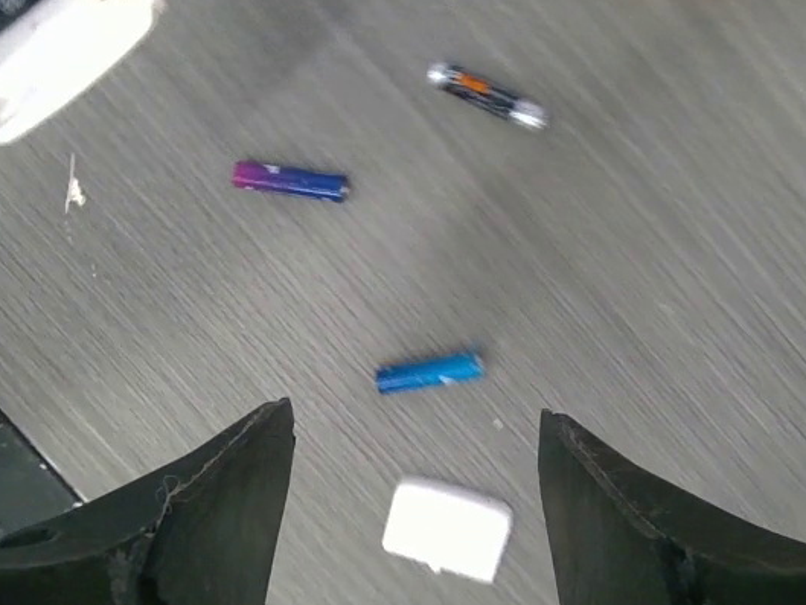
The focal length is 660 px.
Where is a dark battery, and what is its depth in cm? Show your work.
Pixel: (495, 99)
Endpoints: (429, 68), (546, 123)
Size in pixels = √((546 − 429)² + (123 − 68)²) = 129 px
True size ≈ 4.6 cm
Distance = focal length × true size / size in pixels = 660 × 4.6 / 129 = 23.5 cm
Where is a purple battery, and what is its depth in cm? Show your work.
Pixel: (258, 176)
Endpoints: (233, 172), (347, 189)
Size in pixels = √((347 − 233)² + (189 − 172)²) = 115 px
True size ≈ 4.5 cm
Distance = focal length × true size / size in pixels = 660 × 4.5 / 115 = 25.8 cm
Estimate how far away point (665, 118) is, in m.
0.23
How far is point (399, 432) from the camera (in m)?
0.27
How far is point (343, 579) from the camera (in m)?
0.29
